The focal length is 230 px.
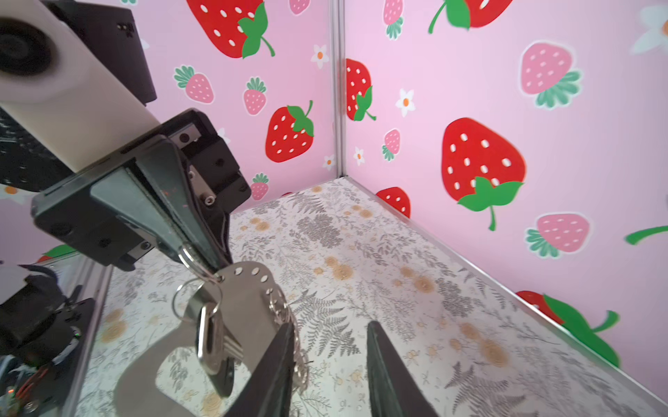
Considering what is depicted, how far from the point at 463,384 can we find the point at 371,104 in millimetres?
646

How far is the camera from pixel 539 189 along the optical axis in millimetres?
398

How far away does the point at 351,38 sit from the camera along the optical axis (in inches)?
27.35

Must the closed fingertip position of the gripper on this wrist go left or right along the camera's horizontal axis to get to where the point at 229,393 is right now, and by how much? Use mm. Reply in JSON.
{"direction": "left", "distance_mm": 46}

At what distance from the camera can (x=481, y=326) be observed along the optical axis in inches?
16.30

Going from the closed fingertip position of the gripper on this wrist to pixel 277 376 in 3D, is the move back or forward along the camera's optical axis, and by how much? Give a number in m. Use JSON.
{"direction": "back", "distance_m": 0.027}

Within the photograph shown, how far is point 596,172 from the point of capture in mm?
333

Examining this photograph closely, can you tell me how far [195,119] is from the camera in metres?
0.160

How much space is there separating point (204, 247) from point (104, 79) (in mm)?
93

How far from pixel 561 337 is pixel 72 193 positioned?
0.644m

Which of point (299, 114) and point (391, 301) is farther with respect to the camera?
point (299, 114)

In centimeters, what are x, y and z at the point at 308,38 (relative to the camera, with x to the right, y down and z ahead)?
(-6.6, -45.7, 69.3)

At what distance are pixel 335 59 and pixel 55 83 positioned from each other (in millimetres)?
763

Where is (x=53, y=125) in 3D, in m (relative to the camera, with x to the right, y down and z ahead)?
(-0.137, -0.036, 0.115)

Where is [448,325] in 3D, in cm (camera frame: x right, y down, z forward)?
(21.2, 20.5, 41.9)

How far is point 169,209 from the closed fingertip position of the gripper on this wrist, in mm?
95

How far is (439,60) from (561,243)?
390mm

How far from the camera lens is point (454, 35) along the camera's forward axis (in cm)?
44.9

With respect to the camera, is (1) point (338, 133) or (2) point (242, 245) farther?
(1) point (338, 133)

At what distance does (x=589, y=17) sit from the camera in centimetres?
30.0

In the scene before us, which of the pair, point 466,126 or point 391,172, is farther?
point 391,172

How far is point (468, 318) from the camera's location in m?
0.428

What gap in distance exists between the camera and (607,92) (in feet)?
0.997

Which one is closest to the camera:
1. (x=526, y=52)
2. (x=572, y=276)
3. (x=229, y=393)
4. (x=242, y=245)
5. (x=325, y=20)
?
(x=229, y=393)

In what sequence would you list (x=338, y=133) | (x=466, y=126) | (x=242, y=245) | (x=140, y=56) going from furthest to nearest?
(x=338, y=133) → (x=242, y=245) → (x=466, y=126) → (x=140, y=56)

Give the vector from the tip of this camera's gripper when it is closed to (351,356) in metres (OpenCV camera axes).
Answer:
(0.037, 0.186, 0.291)

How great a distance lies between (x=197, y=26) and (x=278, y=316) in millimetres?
699
